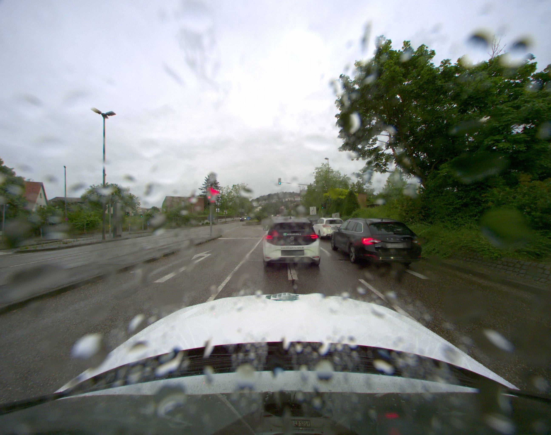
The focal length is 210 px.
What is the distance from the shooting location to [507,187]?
745cm

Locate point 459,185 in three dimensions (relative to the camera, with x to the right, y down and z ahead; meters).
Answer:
(7.61, -1.27, 8.73)

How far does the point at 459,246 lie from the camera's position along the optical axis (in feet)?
22.6

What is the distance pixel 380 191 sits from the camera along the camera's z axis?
77.4ft

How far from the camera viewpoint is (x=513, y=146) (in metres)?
6.63

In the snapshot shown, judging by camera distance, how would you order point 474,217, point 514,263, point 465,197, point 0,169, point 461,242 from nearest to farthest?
point 514,263 < point 461,242 < point 474,217 < point 465,197 < point 0,169

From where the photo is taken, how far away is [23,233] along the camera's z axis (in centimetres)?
2956

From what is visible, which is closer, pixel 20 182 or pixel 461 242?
pixel 461 242

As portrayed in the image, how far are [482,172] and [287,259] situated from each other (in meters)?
9.07

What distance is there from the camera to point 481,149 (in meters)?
7.38

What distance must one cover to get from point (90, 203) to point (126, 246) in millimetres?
74309

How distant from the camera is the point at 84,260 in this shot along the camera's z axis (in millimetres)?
7938

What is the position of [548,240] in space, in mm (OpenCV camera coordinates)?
(7513, 661, 5747)

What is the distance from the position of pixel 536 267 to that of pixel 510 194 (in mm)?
3535

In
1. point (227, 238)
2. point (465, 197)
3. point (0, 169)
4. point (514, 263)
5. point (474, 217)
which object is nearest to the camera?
point (514, 263)

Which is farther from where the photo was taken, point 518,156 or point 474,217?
point 474,217

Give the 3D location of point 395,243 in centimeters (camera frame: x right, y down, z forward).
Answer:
(317, 74, 563)

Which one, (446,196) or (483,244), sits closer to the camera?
(483,244)

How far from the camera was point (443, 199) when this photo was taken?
8982mm

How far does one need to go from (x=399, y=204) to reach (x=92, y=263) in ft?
47.0

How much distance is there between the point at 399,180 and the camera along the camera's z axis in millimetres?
14399

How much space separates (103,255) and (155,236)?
10.8 m

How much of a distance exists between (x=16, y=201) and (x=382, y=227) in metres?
41.8
